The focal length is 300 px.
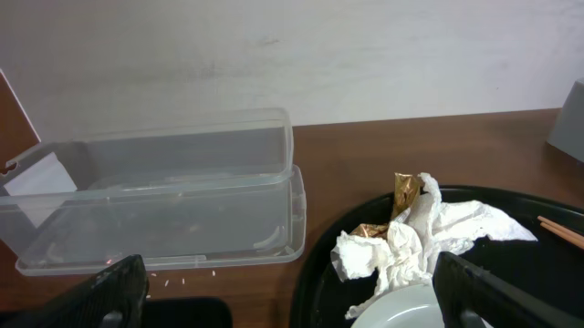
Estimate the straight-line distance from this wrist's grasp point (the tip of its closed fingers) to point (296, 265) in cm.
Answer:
22.2

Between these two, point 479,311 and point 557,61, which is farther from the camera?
point 557,61

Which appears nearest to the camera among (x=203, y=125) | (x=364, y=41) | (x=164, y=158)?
(x=164, y=158)

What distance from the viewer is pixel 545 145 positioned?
1.560 feet

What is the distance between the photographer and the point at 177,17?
0.486m

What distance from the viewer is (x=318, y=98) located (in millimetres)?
572

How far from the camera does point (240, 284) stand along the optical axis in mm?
291

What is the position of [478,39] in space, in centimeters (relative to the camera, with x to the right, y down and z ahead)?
(33.6, -22.7, 53.0)

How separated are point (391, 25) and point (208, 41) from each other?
31.8 cm

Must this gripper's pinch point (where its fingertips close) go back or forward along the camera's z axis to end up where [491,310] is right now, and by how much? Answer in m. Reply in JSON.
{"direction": "back", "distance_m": 0.026}

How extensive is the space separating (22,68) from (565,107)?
895 mm

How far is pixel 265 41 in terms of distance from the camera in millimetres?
513

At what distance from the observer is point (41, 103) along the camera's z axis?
21.43 inches

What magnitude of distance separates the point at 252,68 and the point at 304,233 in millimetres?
334

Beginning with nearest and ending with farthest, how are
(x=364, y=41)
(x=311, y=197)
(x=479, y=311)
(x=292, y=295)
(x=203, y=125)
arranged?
(x=479, y=311)
(x=292, y=295)
(x=311, y=197)
(x=364, y=41)
(x=203, y=125)

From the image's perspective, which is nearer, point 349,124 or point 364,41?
point 364,41

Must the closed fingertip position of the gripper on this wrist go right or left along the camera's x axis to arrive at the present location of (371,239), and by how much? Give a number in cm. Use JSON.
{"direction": "right", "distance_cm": 7.1}

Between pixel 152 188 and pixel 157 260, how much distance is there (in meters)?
0.102

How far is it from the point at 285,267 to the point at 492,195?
25.8 centimetres

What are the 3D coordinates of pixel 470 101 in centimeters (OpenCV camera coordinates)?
(35.7, -12.7, 59.1)

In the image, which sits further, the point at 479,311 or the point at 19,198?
the point at 19,198

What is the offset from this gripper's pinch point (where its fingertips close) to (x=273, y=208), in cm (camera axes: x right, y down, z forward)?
(-1.8, 0.9, 19.8)

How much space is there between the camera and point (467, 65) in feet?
1.811

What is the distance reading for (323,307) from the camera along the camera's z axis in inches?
9.97

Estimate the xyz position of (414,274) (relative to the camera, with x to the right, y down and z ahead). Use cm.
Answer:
(10.6, 9.5, 25.5)

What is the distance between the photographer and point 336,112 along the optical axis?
589 millimetres

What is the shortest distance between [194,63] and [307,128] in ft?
0.793
